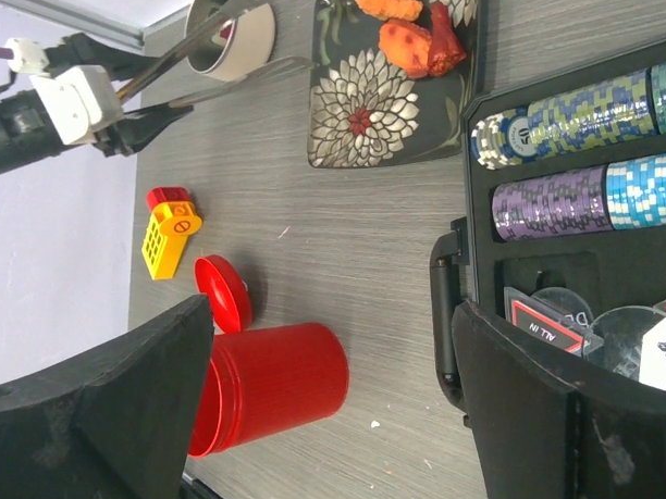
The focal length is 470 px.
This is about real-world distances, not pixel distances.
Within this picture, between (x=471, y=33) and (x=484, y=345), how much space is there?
342 millimetres

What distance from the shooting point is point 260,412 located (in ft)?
1.346

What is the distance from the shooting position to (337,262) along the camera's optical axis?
0.506 metres

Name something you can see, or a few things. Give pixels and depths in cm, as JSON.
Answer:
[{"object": "yellow-and-red toy block", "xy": [167, 232], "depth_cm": 67.9}]

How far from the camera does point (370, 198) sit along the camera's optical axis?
47.7cm

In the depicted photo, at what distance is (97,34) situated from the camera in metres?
0.853

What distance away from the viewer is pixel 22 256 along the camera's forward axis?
2.643 feet

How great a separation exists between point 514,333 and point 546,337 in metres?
0.220

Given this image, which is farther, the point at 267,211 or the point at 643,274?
the point at 267,211

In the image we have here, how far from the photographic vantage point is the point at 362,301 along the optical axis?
0.479 meters

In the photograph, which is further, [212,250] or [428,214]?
[212,250]

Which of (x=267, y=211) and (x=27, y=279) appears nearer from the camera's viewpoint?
(x=267, y=211)

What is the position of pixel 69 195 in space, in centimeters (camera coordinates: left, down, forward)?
(47.2, -9.7, 84.5)

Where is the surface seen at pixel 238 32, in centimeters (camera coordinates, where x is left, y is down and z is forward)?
(10.9, -25.2, 54.7)

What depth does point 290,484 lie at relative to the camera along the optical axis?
551 mm

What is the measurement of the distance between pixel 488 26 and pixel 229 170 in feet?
1.274

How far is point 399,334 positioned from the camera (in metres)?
0.446

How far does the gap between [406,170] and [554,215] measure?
0.181 meters
